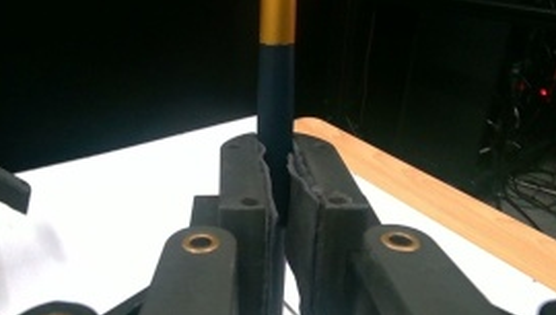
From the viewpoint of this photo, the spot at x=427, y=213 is 0.48 m away.
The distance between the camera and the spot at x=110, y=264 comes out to 0.37 m.
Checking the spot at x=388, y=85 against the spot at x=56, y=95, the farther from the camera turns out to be the spot at x=388, y=85.
